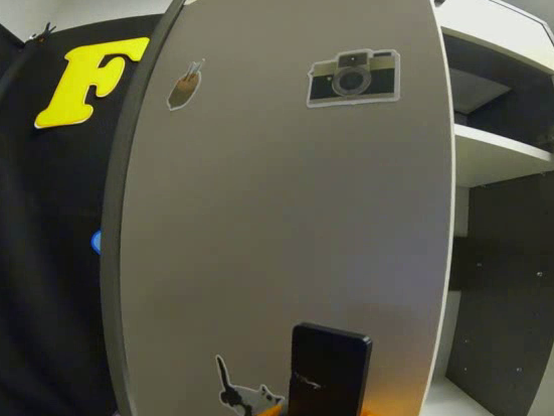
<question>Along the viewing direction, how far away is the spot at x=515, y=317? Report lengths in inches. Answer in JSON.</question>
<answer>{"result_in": 13.4}</answer>
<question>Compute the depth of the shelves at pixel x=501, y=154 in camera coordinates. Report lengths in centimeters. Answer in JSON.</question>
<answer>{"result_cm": 32.0}</answer>
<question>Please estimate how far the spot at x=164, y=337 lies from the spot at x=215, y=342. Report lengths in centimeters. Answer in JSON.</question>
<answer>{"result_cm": 4.0}</answer>
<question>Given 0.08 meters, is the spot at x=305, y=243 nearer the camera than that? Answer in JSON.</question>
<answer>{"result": false}</answer>
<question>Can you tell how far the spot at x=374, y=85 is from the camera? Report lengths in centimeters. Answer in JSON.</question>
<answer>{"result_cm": 15.4}</answer>
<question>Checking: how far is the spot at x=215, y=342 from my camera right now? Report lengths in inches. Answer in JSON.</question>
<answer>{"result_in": 6.3}</answer>
